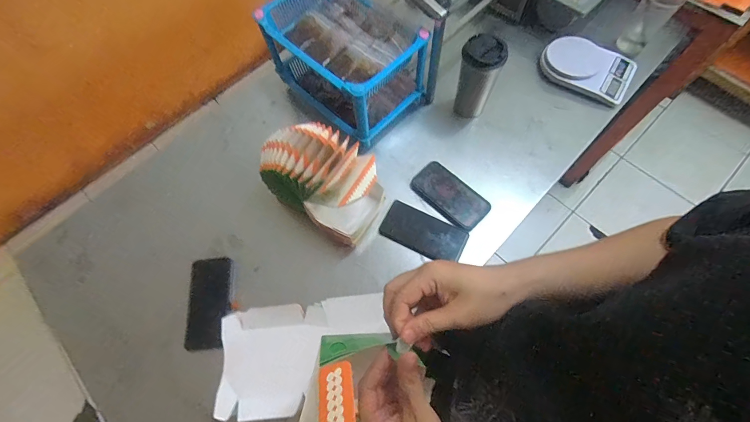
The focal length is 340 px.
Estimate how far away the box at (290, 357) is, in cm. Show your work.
Opposite edges: (223, 354), (389, 332)
Real size parallel to the image plane: about 29.4 cm
Apparent size = sqrt((389 - 223)^2 + (354 - 332)^2) = 167 px
Distance = focal length * real size / apparent size = 340 * 29.4 / 167 = 59.9 cm
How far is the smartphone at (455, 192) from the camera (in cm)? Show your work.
Opposite edges: (418, 172), (480, 221)
Real size parallel to the image plane: about 16.8 cm
Apparent size = sqrt((480 - 418)^2 + (221 - 172)^2) = 79 px
Distance = focal length * real size / apparent size = 340 * 16.8 / 79 = 72.3 cm
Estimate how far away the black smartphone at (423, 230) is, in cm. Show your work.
Opposite edges: (385, 215), (462, 251)
Real size parallel to the image plane: about 17.4 cm
Apparent size = sqrt((462 - 385)^2 + (251 - 215)^2) = 85 px
Distance = focal length * real size / apparent size = 340 * 17.4 / 85 = 69.6 cm
